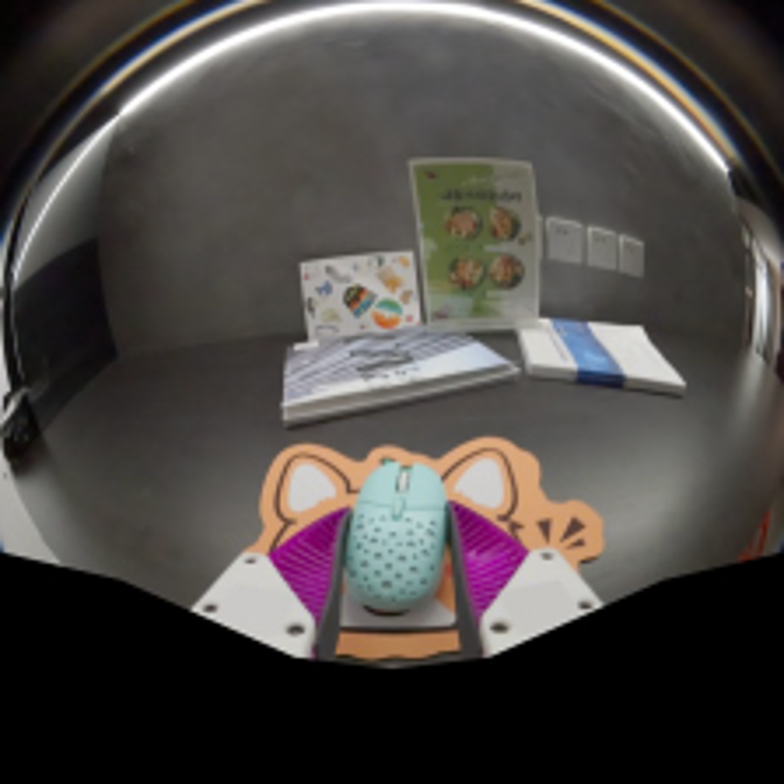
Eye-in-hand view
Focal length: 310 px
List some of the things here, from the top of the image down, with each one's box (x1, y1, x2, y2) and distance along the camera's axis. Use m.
1. green menu poster: [410, 158, 539, 329], 0.431 m
2. white book: [301, 252, 420, 343], 0.536 m
3. white book: [518, 318, 686, 396], 0.421 m
4. white book: [280, 329, 522, 427], 0.388 m
5. orange cat-shaped mouse pad: [238, 438, 606, 662], 0.233 m

